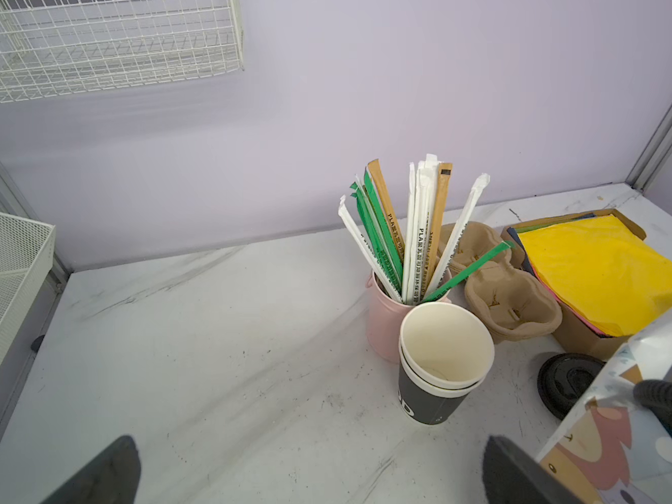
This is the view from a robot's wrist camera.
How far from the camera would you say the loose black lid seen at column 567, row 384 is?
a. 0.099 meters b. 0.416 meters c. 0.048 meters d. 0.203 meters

b

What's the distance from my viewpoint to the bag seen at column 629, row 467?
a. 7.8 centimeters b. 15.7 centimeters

b

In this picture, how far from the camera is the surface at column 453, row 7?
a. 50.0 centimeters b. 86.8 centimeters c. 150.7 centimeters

a

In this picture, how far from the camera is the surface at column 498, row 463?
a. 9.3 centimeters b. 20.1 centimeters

a

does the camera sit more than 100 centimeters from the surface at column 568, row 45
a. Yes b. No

b

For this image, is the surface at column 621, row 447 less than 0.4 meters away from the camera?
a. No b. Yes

b

